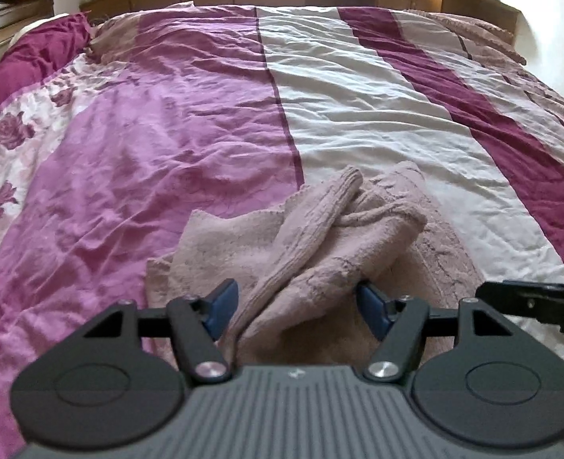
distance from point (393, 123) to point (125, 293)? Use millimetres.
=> Estimated: 404 mm.
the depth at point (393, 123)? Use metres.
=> Looks like 0.393 m.
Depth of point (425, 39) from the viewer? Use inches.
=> Approximately 28.5 in.
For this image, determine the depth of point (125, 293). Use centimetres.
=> The camera is 22.9 cm from point (125, 293).
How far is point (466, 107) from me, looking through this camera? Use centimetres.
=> Close to 46.0 cm.
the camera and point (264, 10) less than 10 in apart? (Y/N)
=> N
